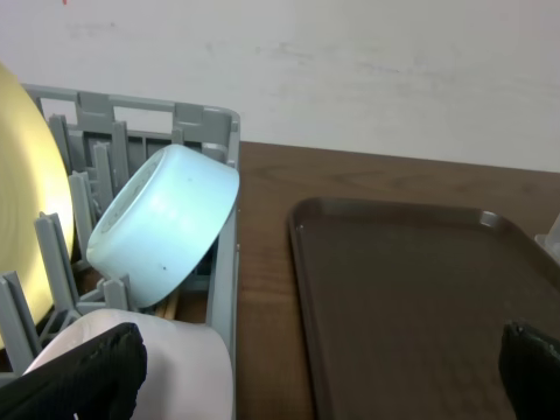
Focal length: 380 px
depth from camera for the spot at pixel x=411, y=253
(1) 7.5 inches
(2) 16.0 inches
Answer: (2)
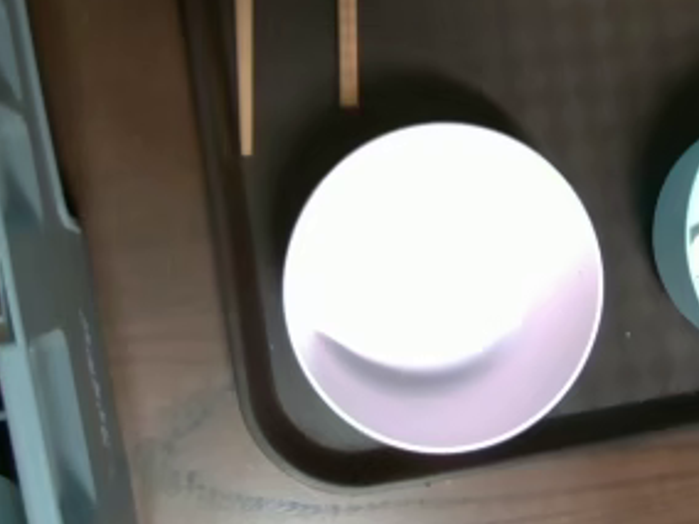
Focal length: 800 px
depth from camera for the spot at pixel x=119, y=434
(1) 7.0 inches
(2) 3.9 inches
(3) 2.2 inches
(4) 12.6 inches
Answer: (4)
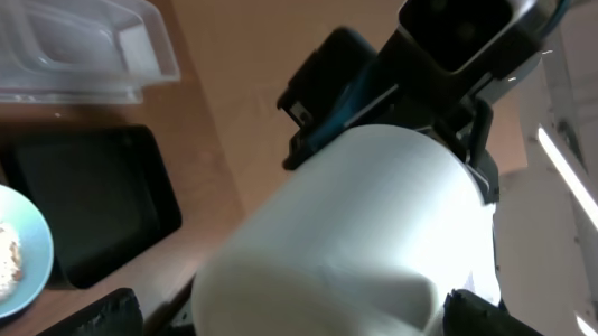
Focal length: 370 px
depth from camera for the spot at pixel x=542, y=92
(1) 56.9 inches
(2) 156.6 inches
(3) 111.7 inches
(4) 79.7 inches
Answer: (2)
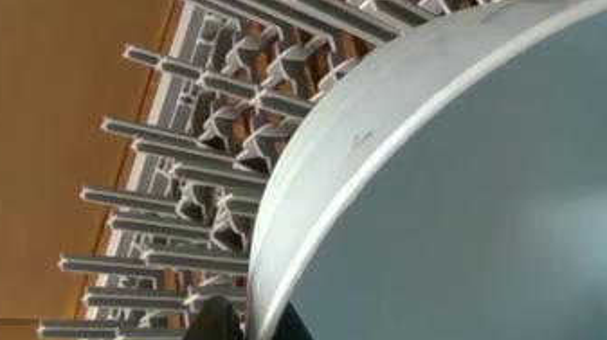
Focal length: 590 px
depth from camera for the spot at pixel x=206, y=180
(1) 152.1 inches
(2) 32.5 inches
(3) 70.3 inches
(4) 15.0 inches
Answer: (4)
